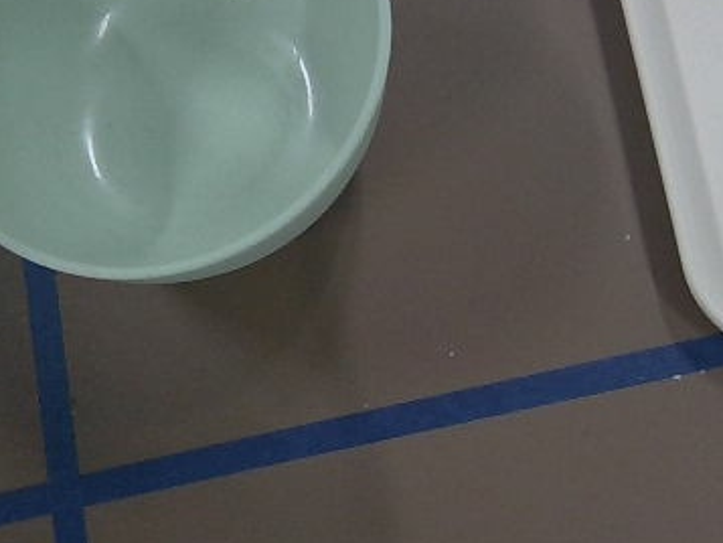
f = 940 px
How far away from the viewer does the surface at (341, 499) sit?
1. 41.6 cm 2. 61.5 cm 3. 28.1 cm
3
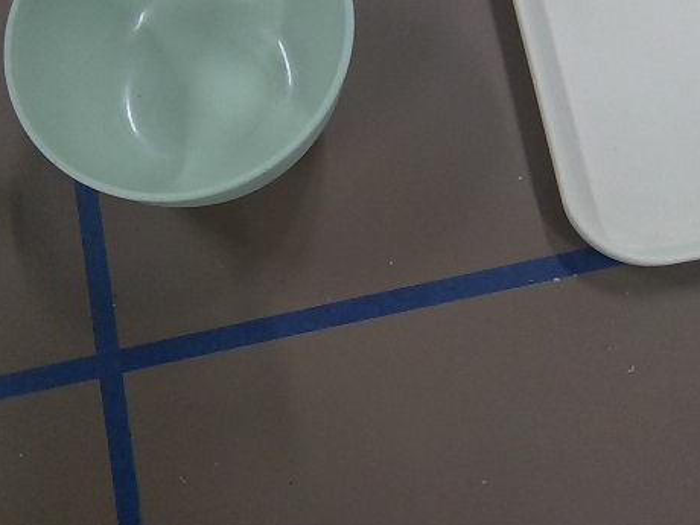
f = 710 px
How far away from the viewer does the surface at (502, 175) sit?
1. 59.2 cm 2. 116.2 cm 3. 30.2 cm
3
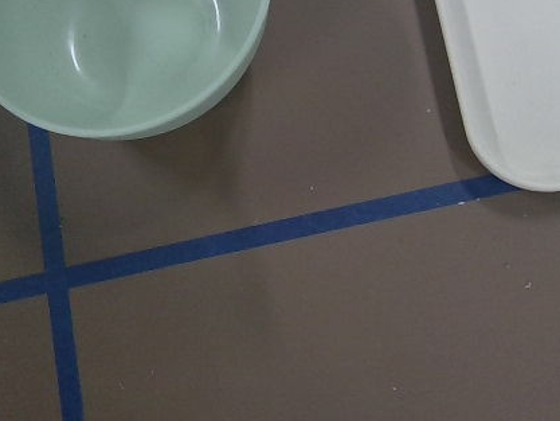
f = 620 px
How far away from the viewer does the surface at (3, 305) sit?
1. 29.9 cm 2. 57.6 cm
1
